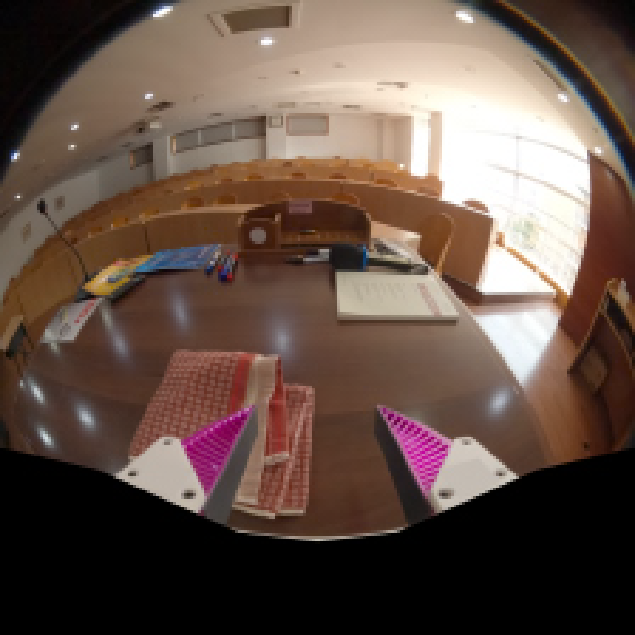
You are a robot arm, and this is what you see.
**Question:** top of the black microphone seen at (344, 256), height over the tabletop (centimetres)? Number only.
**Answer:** 6.2

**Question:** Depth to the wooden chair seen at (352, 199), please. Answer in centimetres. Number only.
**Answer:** 253.9

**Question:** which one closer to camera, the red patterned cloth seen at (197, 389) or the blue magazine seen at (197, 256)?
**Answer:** red patterned cloth

